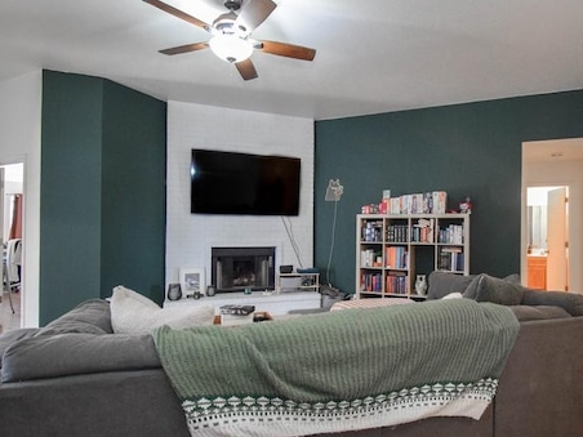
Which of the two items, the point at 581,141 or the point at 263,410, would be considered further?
the point at 581,141

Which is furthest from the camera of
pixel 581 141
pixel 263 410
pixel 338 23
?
pixel 581 141

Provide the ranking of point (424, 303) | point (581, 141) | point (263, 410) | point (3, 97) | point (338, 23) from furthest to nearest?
point (3, 97), point (581, 141), point (338, 23), point (424, 303), point (263, 410)

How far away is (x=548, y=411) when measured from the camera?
1688 millimetres

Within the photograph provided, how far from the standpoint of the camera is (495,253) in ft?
13.9

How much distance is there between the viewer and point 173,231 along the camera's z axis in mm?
4919

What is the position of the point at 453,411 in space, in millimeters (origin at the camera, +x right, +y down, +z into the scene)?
(680, 810, 1495)

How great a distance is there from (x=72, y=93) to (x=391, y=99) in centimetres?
344

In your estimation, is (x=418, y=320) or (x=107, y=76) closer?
(x=418, y=320)

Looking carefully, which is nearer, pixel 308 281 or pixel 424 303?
pixel 424 303

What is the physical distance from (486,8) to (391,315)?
2.34 meters

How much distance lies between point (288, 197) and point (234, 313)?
7.63 ft

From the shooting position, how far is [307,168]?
5.44 meters

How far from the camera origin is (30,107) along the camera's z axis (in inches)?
171

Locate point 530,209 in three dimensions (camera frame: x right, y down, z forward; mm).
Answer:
(5043, -189, 7459)

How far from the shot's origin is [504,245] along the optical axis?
4.20 m

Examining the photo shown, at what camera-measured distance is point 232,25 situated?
241cm

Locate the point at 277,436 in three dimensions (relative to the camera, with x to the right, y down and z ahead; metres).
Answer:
(-0.04, 0.77, 1.33)

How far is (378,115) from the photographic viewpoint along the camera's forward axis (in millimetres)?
5082

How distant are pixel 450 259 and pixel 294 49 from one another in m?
2.91

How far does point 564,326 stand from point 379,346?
106cm

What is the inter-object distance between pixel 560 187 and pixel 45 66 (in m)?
7.12

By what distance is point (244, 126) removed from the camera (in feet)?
17.0
